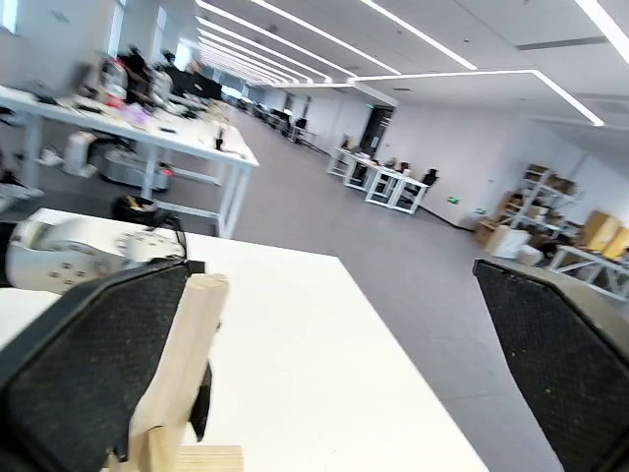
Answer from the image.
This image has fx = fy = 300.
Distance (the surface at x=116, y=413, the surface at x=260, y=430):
34 cm.
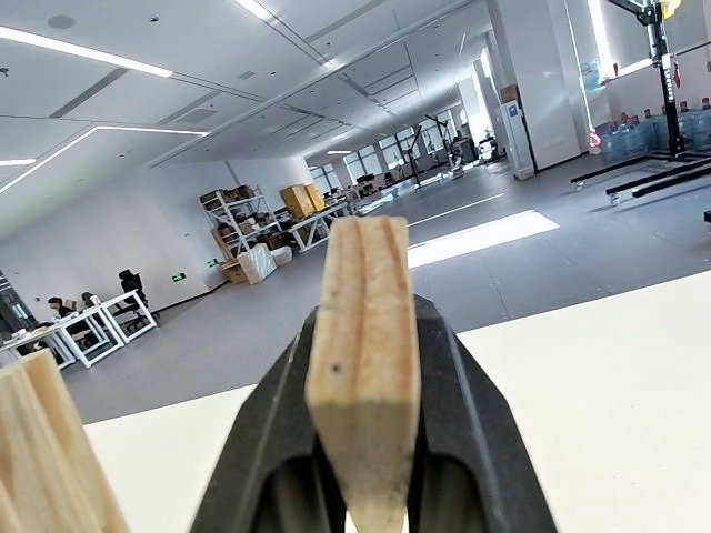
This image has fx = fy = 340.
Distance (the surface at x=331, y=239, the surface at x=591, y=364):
36 cm.
